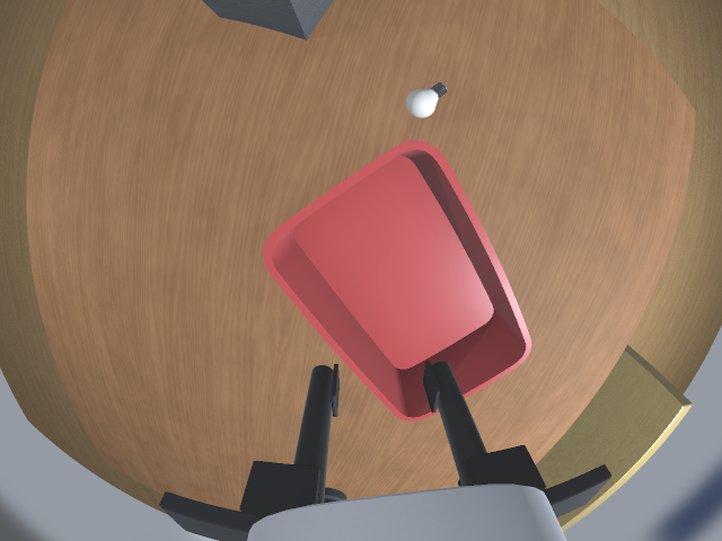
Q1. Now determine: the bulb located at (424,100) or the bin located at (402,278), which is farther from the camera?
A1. The bin is more distant.

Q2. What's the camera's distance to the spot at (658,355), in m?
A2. Estimated at 1.402 m.

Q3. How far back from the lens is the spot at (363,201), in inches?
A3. I'd estimate 10.0 in.

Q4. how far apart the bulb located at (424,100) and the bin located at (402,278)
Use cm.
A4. My estimate is 16.6 cm.

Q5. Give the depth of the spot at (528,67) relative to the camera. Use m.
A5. 0.209 m, roughly.

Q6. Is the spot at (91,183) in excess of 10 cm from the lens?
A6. yes

